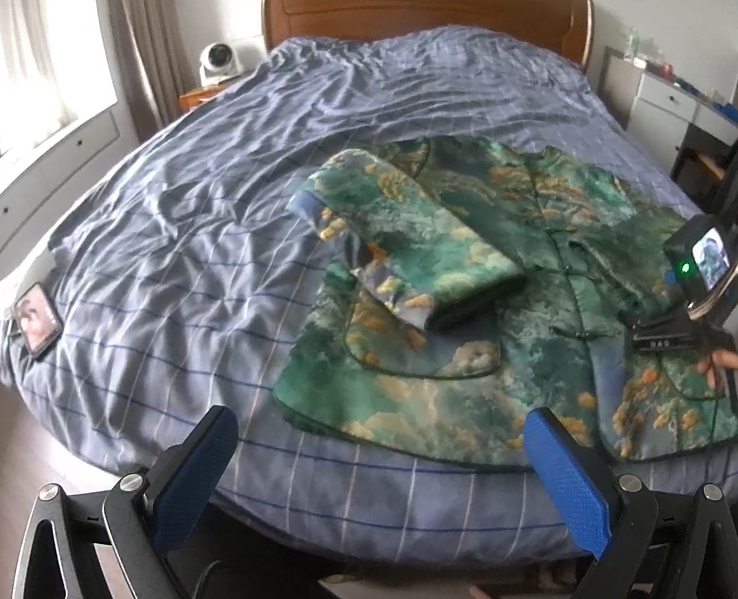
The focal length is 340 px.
(1) Give the depth of pixel (x=264, y=81) relative to the camera. Report lengths in meters.
Solution: 1.121
(2) Determine whether pixel (x=275, y=287) or pixel (x=209, y=187) is closer to the camera.
Solution: pixel (x=275, y=287)
(3) Determine whether pixel (x=255, y=372) is positioned at a distance of less than 0.1 m from the camera. Write 1 for yes and 0 for no.
Solution: 0
